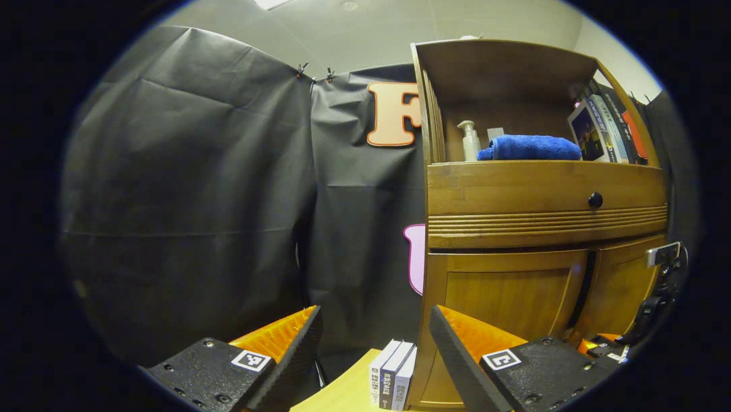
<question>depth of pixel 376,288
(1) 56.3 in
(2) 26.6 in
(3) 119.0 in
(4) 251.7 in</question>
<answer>2</answer>
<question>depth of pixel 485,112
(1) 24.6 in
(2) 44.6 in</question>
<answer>1</answer>
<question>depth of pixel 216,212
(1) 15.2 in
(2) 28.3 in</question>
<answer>1</answer>
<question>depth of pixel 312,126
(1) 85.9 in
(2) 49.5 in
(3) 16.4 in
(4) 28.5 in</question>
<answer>4</answer>
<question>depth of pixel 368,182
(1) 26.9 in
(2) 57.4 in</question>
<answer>1</answer>
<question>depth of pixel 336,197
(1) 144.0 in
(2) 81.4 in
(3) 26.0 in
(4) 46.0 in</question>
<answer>3</answer>
